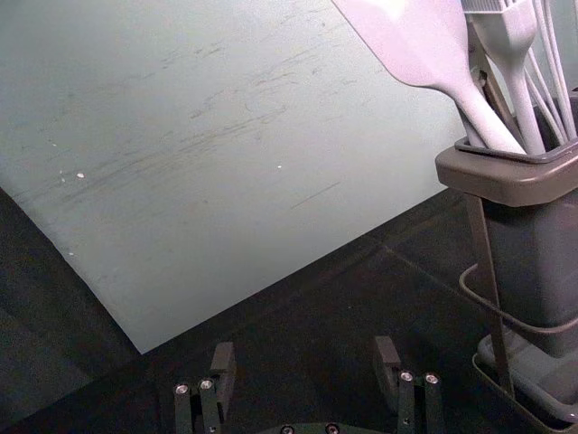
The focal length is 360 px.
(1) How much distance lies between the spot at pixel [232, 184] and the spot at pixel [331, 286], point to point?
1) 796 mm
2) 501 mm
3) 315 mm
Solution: 3
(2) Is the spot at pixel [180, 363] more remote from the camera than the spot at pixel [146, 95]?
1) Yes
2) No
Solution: 2
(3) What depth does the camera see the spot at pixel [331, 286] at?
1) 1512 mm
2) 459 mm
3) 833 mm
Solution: 2
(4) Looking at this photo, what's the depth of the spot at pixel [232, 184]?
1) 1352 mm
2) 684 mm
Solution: 2
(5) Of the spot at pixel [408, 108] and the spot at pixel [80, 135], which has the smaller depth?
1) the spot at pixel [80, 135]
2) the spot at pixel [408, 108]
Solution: 1
